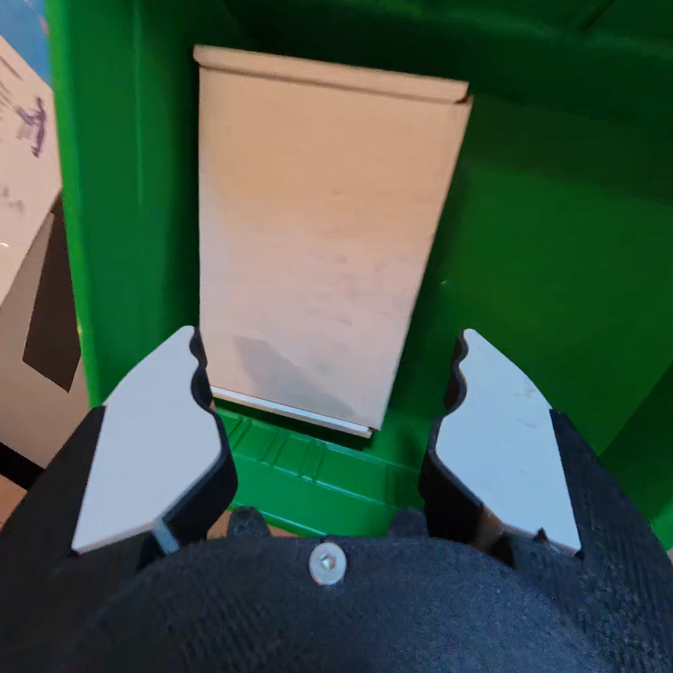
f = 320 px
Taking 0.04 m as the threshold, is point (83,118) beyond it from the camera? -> yep
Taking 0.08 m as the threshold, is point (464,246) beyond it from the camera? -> yep
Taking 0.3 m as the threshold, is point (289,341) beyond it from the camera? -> nope
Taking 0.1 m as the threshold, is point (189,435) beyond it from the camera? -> nope
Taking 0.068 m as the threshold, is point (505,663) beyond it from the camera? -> nope
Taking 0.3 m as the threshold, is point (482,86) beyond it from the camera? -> nope
